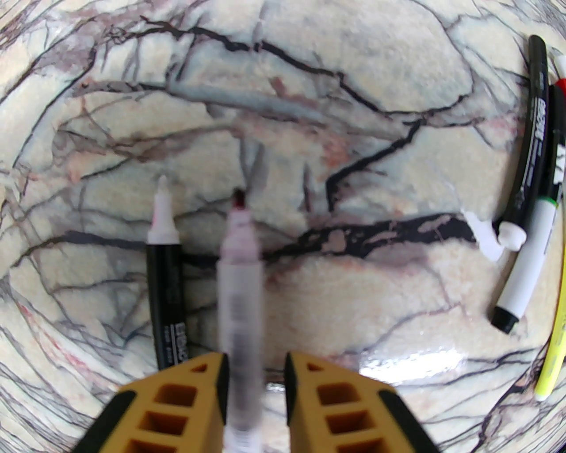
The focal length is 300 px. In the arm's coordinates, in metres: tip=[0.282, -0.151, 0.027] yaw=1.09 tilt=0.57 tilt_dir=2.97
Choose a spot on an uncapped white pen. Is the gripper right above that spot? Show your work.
Uncapped white pen: at (241, 283)
Spot straight below the gripper: (245, 348)
Gap right in the image ~ -0.001 m
Gap up in the image ~ 0.024 m
Image right, in the arm's axes = (cos(yaw), sin(yaw)) = (cos(1.09), sin(1.09)) = (0.462, 0.887)
Image up, in the arm's axes = (-sin(yaw), cos(yaw)) = (-0.887, 0.462)
Move = gap right * image right + gap up * image up = -0.001 * (0.462, 0.887) + 0.024 * (-0.887, 0.462) = (-0.022, 0.010) m
New position = tip + move = (0.282, -0.151) + (-0.022, 0.010) = (0.260, -0.141) m
Distance to move = sqrt((-0.022)**2 + 0.010**2) = 0.024 m
Lined up (within 0.02 m)? 0.024 >= 0.02, so no
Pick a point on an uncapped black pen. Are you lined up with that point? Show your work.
Uncapped black pen: at (166, 283)
Spot straight below the gripper: (245, 348)
Gap right in the image ~ -0.029 m
Gap up in the image ~ 0.022 m
Image right, in the arm's axes = (cos(yaw), sin(yaw)) = (cos(1.09), sin(1.09)) = (0.462, 0.887)
Image up, in the arm's axes = (-sin(yaw), cos(yaw)) = (-0.887, 0.462)
Move = gap right * image right + gap up * image up = -0.029 * (0.462, 0.887) + 0.022 * (-0.887, 0.462) = (-0.033, -0.016) m
New position = tip + move = (0.282, -0.151) + (-0.033, -0.016) = (0.249, -0.167) m
Distance to move = sqrt((-0.033)**2 + (-0.016)**2) = 0.037 m
Lined up (within 0.02 m)? 0.037 >= 0.02, so no
